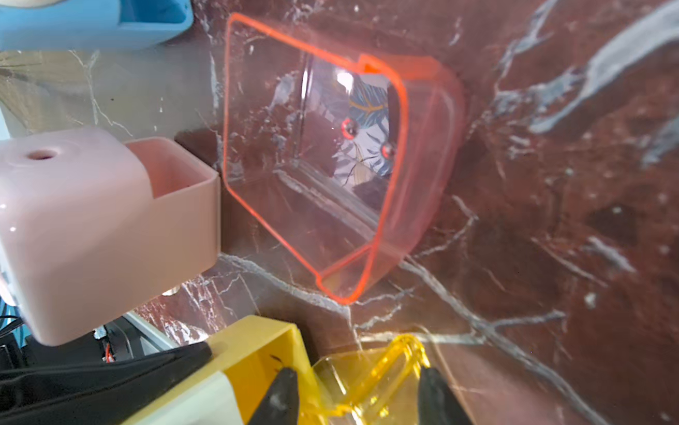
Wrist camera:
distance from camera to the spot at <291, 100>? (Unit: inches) around 4.9 inches
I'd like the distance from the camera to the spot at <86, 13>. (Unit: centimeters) around 11.3 centimeters
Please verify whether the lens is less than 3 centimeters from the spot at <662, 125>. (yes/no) no
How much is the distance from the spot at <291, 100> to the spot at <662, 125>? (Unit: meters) around 0.103 meters
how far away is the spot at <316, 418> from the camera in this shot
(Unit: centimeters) around 16.1 centimeters
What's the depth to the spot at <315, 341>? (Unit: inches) around 6.4 inches
